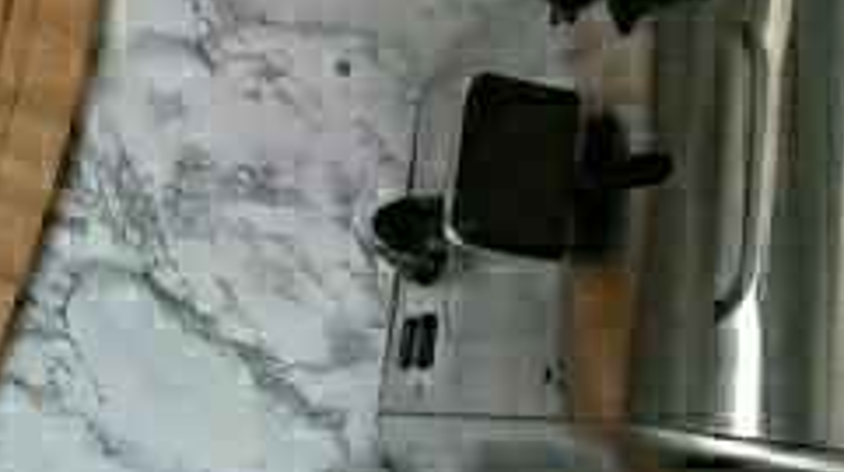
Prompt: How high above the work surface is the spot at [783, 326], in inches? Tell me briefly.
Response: It's 7.2 inches up.

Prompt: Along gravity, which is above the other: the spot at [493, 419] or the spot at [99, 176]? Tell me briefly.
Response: It's the spot at [493, 419].

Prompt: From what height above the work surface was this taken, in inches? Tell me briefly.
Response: The camera is at 14.1 inches.

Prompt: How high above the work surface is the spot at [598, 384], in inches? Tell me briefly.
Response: It's 6.2 inches up.

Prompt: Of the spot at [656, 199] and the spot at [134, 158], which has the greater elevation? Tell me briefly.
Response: It's the spot at [656, 199].

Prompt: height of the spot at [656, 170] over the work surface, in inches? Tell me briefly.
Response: Its height is 6.6 inches.

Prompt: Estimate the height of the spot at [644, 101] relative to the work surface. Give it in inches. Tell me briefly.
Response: It's 6.4 inches up.

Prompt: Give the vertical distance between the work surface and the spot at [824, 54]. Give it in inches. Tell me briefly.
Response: Its height is 7.4 inches.

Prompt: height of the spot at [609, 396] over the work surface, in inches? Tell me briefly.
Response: It's 6.3 inches up.

